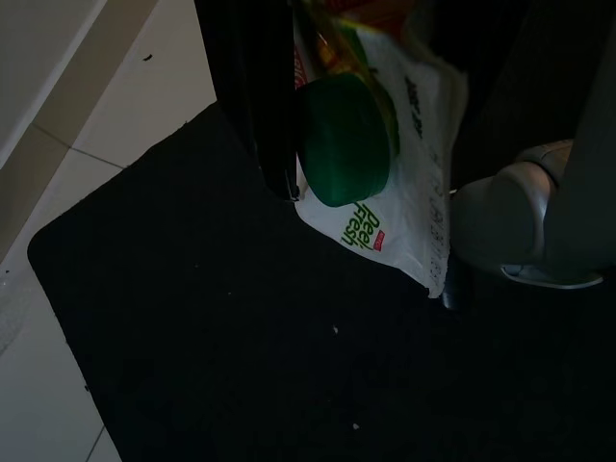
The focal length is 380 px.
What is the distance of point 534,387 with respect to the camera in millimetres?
494

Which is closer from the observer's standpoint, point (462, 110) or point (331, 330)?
point (462, 110)

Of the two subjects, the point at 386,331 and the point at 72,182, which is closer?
the point at 386,331

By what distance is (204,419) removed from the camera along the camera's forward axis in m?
0.57

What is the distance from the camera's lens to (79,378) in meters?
0.64

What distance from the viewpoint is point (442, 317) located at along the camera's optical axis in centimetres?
53.4

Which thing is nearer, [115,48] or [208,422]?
[208,422]

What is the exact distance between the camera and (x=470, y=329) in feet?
1.72

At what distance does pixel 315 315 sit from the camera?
56.9 centimetres

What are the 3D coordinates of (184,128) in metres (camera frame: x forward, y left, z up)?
(0.741, 0.241, 0.205)

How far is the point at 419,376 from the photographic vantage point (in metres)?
0.52

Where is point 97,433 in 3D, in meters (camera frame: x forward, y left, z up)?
(0.606, 0.337, -0.317)

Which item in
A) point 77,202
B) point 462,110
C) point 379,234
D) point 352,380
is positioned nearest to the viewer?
point 462,110

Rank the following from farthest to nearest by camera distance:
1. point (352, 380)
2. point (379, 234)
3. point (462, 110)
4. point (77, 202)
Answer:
point (77, 202), point (352, 380), point (379, 234), point (462, 110)

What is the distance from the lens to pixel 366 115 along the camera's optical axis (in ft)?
0.25

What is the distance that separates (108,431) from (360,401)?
402 mm

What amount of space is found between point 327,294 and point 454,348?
19.0cm

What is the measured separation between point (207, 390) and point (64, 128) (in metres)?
0.63

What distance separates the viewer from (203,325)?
604mm

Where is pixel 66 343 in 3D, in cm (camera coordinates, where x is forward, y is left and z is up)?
(66.2, 42.1, -18.9)

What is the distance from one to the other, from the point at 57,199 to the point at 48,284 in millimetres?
179

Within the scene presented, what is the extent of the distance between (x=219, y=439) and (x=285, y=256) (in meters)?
0.28

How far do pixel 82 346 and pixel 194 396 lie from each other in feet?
0.76
